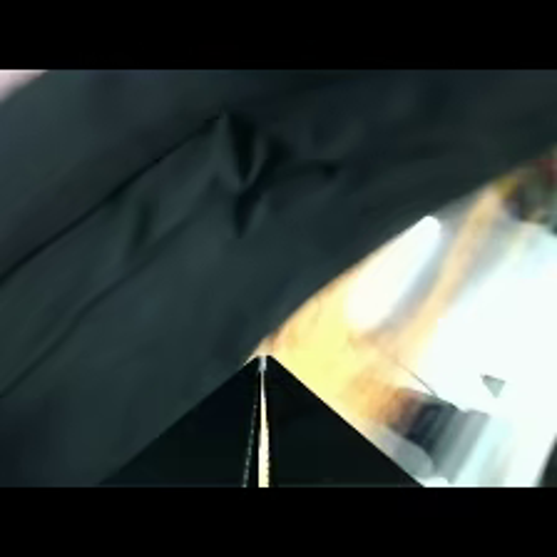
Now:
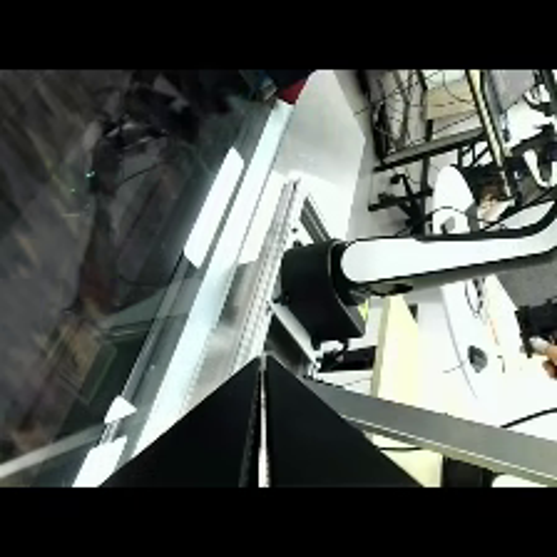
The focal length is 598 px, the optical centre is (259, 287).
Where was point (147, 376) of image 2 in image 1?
out of view
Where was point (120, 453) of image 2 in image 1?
out of view
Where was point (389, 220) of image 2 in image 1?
out of view
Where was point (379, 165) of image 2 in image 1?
out of view
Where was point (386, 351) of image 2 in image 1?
out of view
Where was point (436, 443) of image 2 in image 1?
out of view
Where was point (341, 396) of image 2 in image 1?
out of view
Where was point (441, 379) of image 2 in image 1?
out of view
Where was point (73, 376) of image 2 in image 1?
out of view
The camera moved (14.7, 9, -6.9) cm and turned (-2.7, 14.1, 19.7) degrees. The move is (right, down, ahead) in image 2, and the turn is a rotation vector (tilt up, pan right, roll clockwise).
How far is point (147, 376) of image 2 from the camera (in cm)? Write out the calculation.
In image 1: out of view, so can't triangulate
Depth by eye ≈ 57.1 cm
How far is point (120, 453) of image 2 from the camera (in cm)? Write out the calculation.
In image 1: out of view, so can't triangulate
Depth by eye ≈ 52.6 cm
